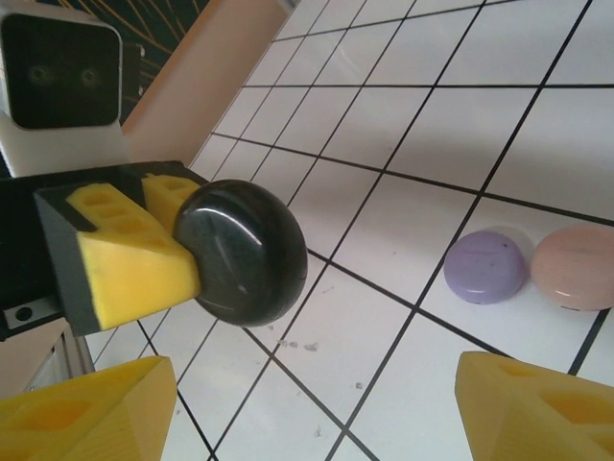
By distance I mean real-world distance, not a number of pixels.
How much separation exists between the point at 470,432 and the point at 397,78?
15.49 inches

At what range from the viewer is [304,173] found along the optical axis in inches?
17.25

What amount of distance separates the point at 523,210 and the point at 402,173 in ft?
0.37

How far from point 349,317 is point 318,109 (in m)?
0.28

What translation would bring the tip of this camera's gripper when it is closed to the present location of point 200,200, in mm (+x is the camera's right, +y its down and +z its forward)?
(-34, -45, 23)

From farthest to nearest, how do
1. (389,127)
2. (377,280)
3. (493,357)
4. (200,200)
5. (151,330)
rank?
(151,330)
(389,127)
(377,280)
(200,200)
(493,357)

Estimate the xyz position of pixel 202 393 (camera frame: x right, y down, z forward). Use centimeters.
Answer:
(-10.4, 15.9, 37.9)

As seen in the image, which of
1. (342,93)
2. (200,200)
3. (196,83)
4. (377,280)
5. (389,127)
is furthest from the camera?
(196,83)

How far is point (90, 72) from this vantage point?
15.0 centimetres

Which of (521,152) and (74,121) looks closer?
(74,121)

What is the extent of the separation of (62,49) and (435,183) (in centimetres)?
26.6

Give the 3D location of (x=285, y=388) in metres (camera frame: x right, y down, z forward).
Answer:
(-0.018, 0.129, 0.318)

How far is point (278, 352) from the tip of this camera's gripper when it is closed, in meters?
0.26

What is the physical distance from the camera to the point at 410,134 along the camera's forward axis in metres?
0.36

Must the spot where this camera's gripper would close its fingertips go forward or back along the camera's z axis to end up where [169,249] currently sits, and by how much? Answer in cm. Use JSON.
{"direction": "forward", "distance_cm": 2.6}

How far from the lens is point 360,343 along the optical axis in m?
0.29

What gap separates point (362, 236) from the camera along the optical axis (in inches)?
13.40

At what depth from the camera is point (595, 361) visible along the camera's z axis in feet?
0.65

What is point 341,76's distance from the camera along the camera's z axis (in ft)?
1.58

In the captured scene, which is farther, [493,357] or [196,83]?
[196,83]

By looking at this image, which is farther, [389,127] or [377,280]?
[389,127]

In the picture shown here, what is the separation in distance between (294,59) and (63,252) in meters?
0.55

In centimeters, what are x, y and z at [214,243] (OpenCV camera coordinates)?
(-2.8, 0.3, 11.5)

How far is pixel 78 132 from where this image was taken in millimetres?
160

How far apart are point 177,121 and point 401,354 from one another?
59.1 centimetres

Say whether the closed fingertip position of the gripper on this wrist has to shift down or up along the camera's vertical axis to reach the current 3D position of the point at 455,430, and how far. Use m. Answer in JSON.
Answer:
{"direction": "down", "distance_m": 0.083}

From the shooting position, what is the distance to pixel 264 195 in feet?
0.38
